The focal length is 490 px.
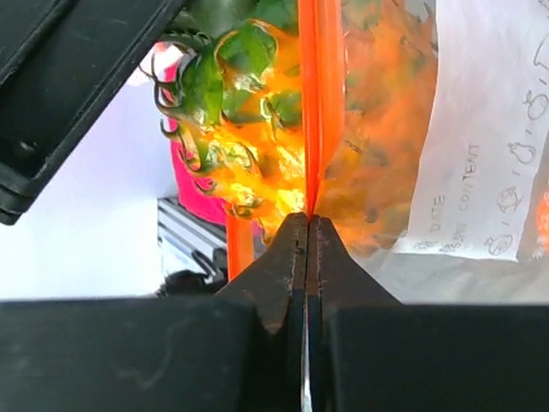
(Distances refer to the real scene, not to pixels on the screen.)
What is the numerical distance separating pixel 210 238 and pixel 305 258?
2.198ft

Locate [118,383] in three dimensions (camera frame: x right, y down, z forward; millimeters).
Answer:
(-10, 11, 34)

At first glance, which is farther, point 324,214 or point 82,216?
point 82,216

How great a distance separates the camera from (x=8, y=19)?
0.13 meters

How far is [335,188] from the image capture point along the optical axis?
14.5 centimetres

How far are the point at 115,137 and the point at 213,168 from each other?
72.2 centimetres

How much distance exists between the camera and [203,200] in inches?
27.67

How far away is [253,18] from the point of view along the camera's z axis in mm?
143

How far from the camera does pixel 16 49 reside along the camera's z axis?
0.13 m

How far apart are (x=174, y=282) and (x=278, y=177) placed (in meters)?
0.48

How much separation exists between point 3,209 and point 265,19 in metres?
0.09

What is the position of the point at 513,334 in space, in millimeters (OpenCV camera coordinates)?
(16, 9, 33)

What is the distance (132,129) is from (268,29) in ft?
2.45

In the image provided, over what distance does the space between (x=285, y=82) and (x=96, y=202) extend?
30.19 inches

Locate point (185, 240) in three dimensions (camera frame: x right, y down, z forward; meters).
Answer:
(-0.145, 0.055, 0.840)

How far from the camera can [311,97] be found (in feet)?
0.43

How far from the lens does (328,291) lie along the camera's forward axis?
0.287 ft

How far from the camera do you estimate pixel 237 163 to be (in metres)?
0.15

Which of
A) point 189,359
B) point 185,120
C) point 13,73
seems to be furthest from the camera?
point 185,120

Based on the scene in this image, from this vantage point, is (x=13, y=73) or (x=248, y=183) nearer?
(x=13, y=73)

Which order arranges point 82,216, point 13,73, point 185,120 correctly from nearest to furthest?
point 13,73 < point 185,120 < point 82,216

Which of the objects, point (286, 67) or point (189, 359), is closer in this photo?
point (189, 359)

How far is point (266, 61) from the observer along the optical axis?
14.0cm
